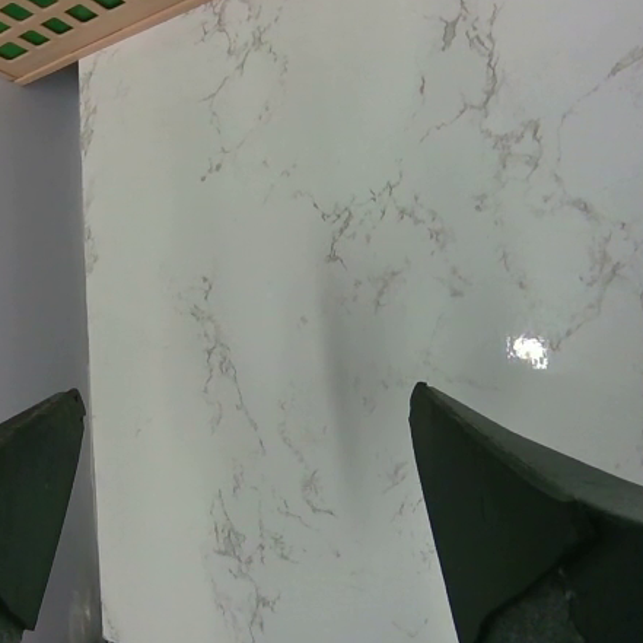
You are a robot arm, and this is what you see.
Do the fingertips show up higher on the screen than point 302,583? yes
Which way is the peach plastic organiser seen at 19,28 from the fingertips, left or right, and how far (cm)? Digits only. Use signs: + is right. -12.8
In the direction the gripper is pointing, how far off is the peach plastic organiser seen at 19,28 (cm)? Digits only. 25.4
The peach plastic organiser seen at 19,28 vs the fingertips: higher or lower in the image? higher
